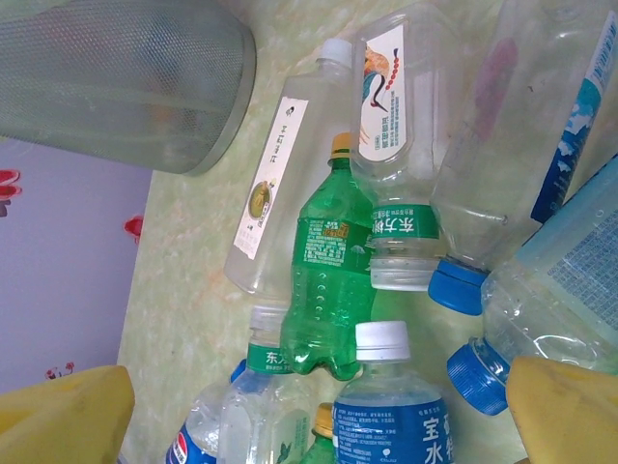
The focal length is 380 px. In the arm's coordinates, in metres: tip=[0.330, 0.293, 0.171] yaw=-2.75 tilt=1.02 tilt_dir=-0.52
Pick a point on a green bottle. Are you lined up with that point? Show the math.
Green bottle: pixel (328, 280)
Where the gripper would land if lowered straight down: (500, 362)
Offset right in the image ≈ -0.087 m
Offset up in the image ≈ 0.048 m
Image right, in the arm's axes = (cos(yaw), sin(yaw)) = (cos(-2.75), sin(-2.75)) = (-0.924, -0.382)
Image up, in the arm's axes = (-sin(yaw), cos(yaw)) = (0.382, -0.924)
Move = offset right × image right + offset up × image up = -0.087 × (-0.924, -0.382) + 0.048 × (0.382, -0.924) = (0.099, -0.011) m
Goal = tip + move = (0.330, 0.293) + (0.099, -0.011) = (0.429, 0.282) m
Distance to move = √(0.099² + (-0.011)²) = 0.100 m
Lined up (within 0.02 m)? 0.100 ≥ 0.02, so no
